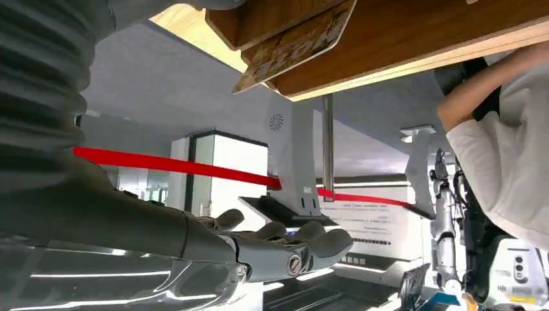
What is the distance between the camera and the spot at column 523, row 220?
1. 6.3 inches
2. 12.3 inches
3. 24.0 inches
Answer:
3.
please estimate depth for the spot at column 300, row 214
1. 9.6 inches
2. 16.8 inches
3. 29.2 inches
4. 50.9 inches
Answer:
4.
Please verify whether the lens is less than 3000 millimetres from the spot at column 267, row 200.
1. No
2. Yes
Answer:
2.
